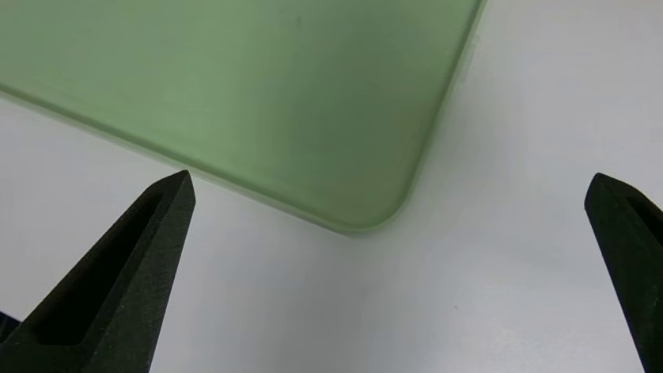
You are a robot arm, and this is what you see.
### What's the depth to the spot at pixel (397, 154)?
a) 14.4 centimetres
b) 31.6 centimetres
b

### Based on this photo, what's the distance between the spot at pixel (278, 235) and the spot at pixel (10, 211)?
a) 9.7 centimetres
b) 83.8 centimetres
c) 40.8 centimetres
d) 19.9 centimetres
d

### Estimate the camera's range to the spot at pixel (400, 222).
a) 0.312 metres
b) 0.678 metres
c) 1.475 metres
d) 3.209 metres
a

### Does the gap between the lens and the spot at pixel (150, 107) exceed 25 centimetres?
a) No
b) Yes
b

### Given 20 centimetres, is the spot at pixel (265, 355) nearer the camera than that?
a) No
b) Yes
a

